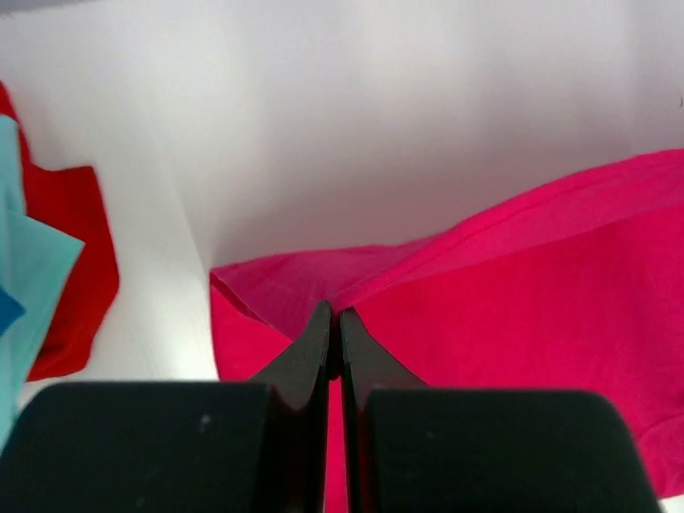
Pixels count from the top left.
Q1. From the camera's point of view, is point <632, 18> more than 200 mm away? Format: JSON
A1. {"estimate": true}

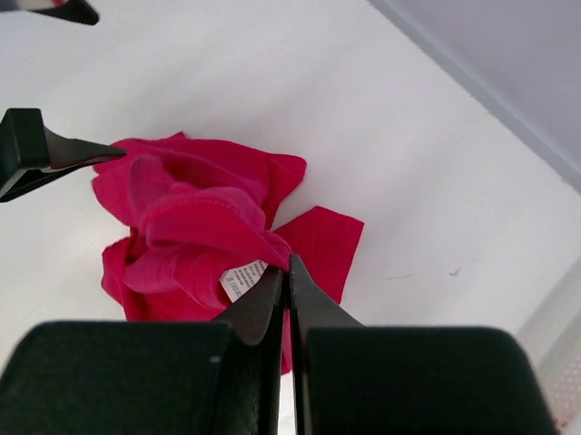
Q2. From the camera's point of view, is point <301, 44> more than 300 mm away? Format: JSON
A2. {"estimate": true}

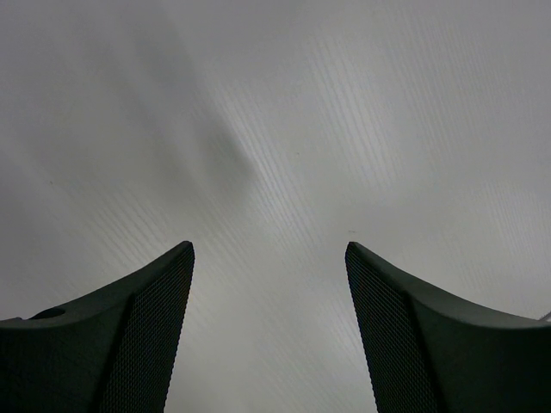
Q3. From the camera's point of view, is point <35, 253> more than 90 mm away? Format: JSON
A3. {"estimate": true}

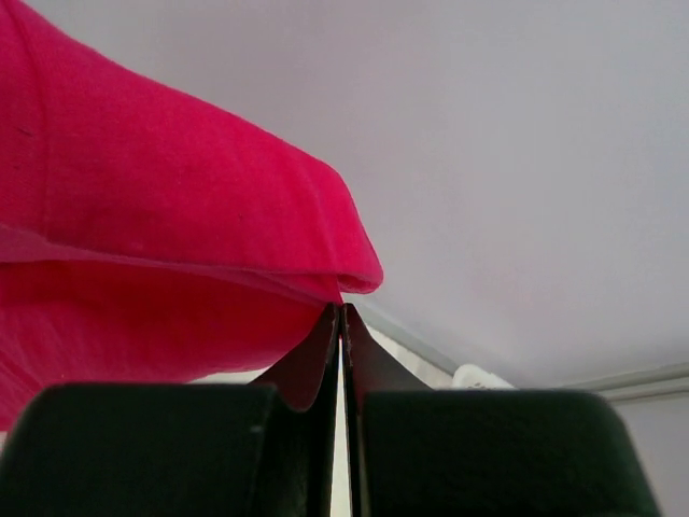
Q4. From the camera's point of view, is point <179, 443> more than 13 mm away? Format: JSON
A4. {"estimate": true}

